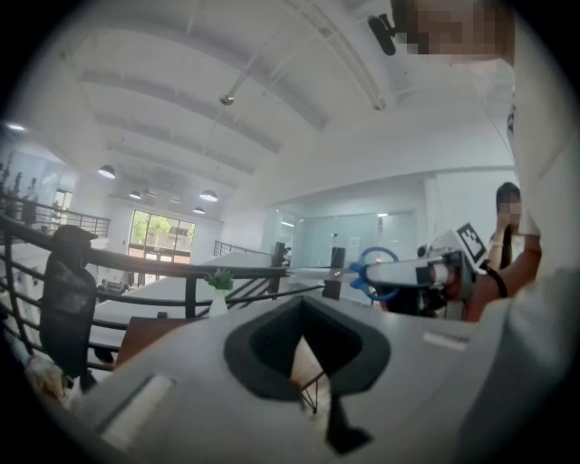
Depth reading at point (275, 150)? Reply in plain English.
The image puts point (275, 150) at a depth of 3.47 metres.

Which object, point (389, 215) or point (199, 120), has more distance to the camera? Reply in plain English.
Of the pair point (389, 215) and point (199, 120), the one farther out is point (389, 215).

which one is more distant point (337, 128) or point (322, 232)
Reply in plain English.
In terms of distance to the camera, between point (337, 128) and point (322, 232) the larger belongs to point (322, 232).

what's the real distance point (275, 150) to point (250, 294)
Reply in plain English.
The real-world distance between point (275, 150) and point (250, 294) is approximately 3.60 metres.

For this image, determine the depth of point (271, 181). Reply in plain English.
Seen from the camera, point (271, 181) lies at a depth of 3.49 metres.

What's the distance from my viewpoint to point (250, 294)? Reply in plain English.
Relative to the camera, point (250, 294) sits at a depth of 2.39 metres.

